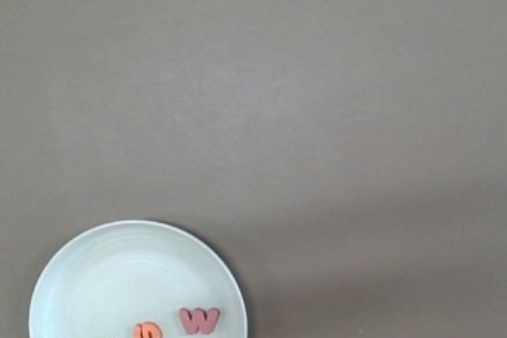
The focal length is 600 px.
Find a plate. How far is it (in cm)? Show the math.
Location: (137, 310)
Opposite edges: (30, 327), (247, 327)
Span in pixels = 247 − 30 = 217 px
Physical span ≈ 19.8 cm
Distance = focal length × physical span / span in pixels = 600 × 19.8 / 217 = 54.7 cm
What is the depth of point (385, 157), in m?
0.542
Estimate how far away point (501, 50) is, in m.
0.529
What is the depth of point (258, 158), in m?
0.547
